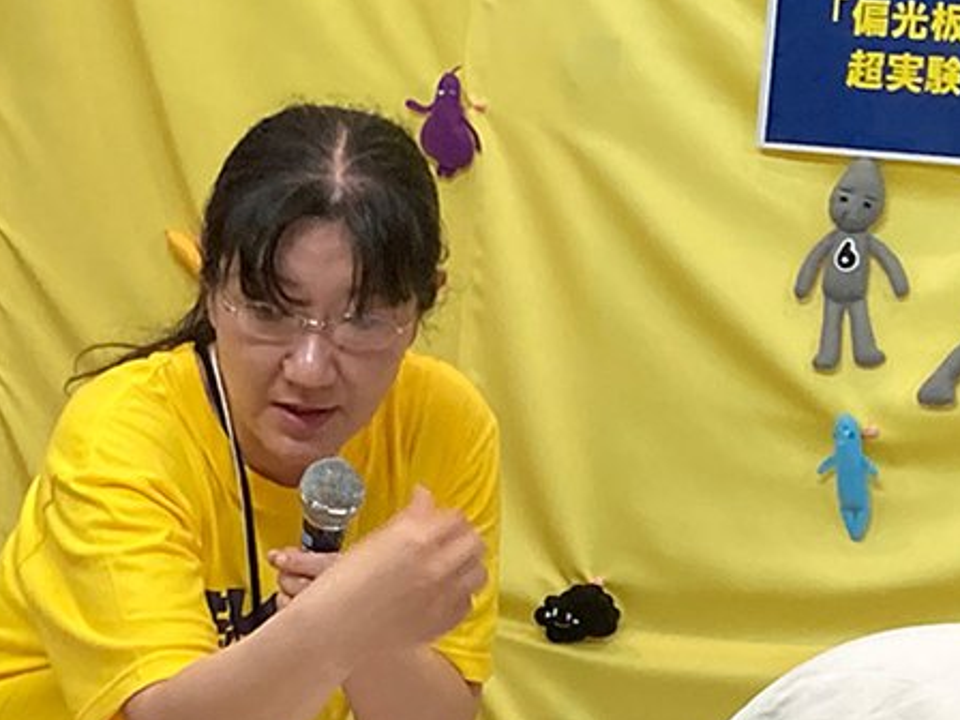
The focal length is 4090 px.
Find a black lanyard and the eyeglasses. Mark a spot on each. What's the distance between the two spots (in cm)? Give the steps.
Black lanyard: at (243, 496), depth ≈ 306.9 cm
Eyeglasses: at (324, 326), depth ≈ 297.9 cm
Offset across the image ≈ 12.9 cm
Depth offset = 306.9 − 297.9 = 9.0 cm
Total distance = √(offset across the image² + depth offset²) = √(12.9² + 9.0²) = 15.7 cm
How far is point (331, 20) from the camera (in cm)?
435.1
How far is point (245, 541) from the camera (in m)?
3.077
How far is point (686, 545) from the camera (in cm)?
427.9
